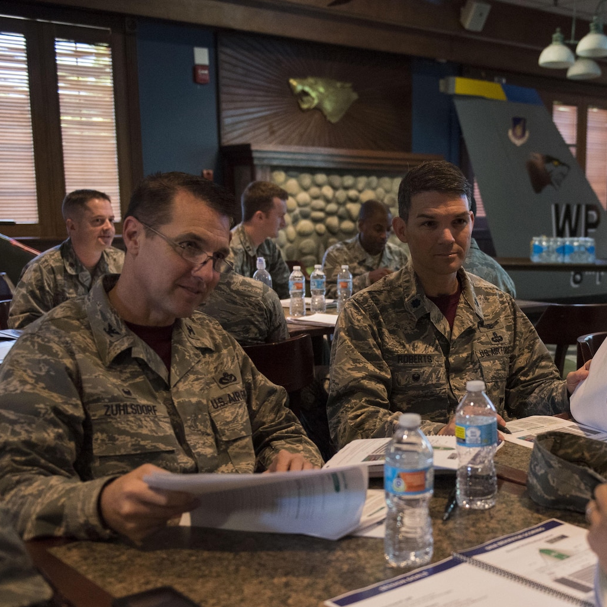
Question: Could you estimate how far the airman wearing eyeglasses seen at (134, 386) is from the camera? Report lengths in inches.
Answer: 71.3 inches, roughly.

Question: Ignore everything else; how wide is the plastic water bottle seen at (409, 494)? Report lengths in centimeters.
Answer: Around 6.2 centimeters across.

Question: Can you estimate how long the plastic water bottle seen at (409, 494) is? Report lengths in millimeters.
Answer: My estimate is 211 millimeters.

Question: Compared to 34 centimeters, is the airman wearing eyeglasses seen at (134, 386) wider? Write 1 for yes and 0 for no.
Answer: 1

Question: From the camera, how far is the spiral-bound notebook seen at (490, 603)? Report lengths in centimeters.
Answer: Approximately 135.3 centimeters.

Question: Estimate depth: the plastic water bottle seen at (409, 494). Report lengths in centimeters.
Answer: The depth is 147.3 centimeters.

